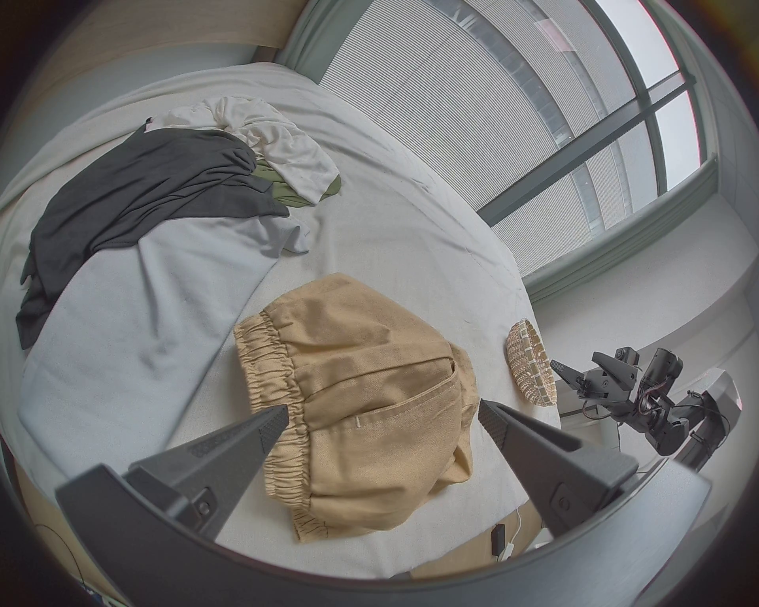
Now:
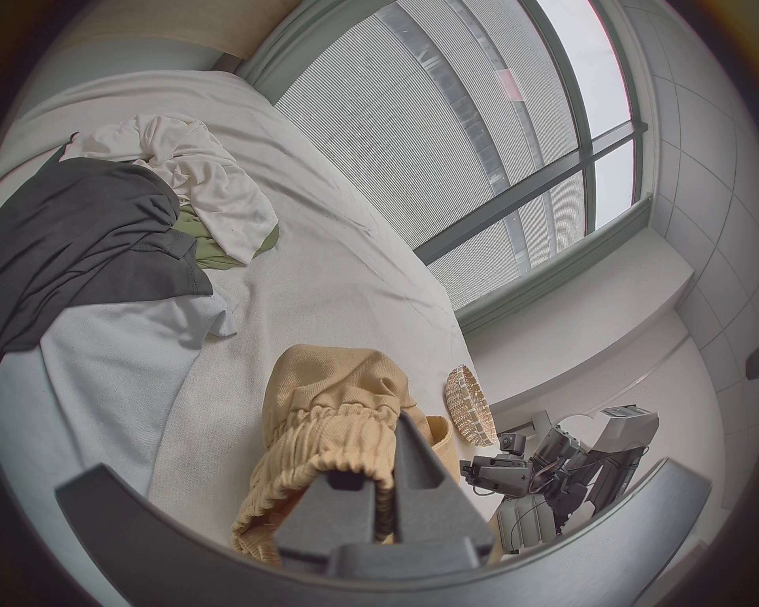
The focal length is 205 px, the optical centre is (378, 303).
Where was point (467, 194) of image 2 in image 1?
[528, 149]
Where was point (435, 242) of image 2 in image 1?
[497, 202]
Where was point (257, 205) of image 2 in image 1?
[320, 158]
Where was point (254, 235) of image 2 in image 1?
[320, 181]
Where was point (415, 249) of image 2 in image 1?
[477, 211]
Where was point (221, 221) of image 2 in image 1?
[291, 170]
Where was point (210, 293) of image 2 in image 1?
[287, 215]
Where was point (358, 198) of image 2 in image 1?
[414, 159]
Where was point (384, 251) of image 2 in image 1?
[444, 207]
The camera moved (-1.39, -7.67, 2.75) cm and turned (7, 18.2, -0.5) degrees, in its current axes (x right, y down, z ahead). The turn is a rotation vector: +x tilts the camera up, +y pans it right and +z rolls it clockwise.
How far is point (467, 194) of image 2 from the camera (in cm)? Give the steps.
In image 1: (528, 149)
Lens distortion: too large to triangulate
Depth ≈ 122.7 cm
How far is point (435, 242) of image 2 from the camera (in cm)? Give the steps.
In image 1: (497, 202)
Lens distortion: too large to triangulate
Depth ≈ 145.0 cm
